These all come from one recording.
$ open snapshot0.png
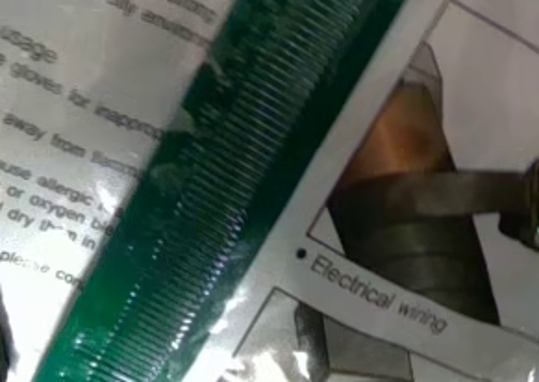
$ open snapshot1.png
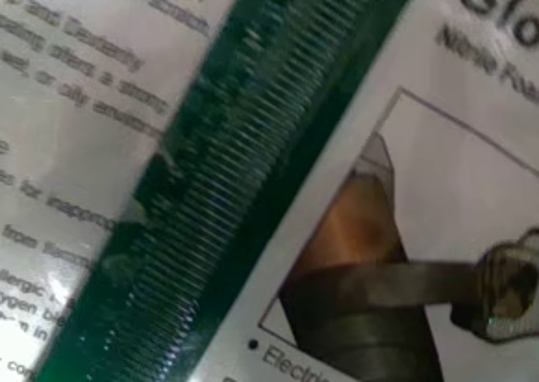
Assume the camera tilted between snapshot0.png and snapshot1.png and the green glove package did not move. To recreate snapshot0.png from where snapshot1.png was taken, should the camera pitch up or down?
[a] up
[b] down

[b] down

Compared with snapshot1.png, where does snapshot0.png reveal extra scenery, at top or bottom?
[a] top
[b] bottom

[b] bottom

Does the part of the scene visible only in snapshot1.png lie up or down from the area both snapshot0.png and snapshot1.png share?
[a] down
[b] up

[b] up

